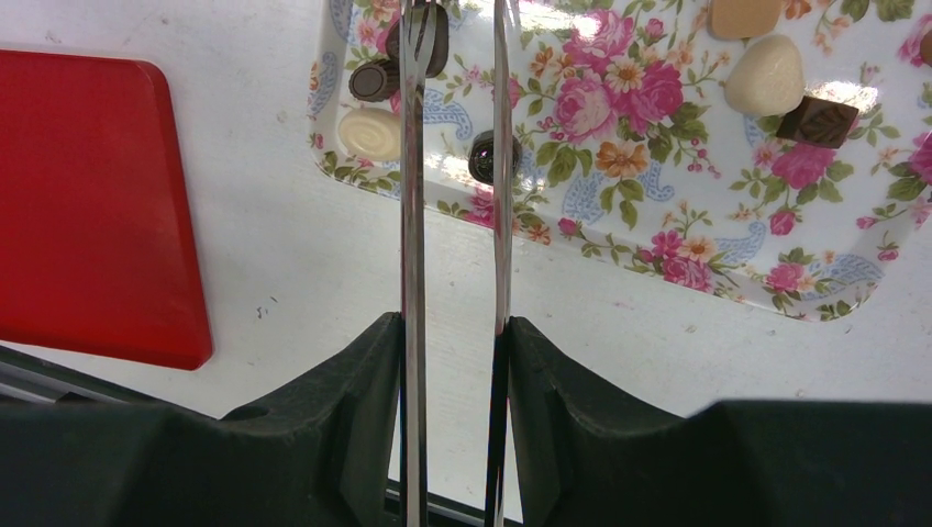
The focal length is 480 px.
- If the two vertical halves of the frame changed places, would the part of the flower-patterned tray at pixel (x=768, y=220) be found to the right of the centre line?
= no
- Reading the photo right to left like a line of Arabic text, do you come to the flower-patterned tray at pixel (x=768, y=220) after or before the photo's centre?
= before
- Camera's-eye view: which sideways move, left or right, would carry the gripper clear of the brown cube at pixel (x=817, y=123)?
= left
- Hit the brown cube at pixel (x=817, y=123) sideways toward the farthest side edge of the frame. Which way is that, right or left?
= left
